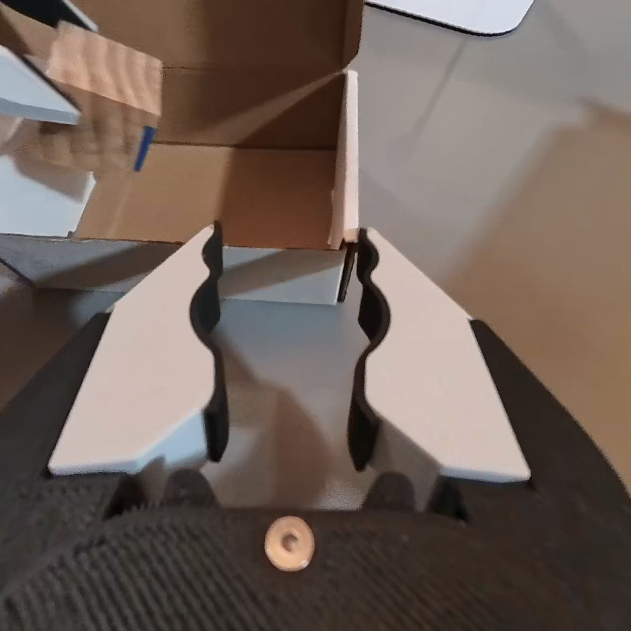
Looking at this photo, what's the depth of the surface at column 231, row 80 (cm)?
Maybe 19.8 cm.
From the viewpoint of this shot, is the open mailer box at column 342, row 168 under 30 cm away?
Yep.
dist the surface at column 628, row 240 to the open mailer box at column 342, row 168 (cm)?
15.8 cm
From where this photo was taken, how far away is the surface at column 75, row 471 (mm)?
It's roughly 63 mm from the lens.
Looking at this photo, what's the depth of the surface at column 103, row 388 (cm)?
It's about 7.4 cm away.
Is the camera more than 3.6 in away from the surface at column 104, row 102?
Yep.
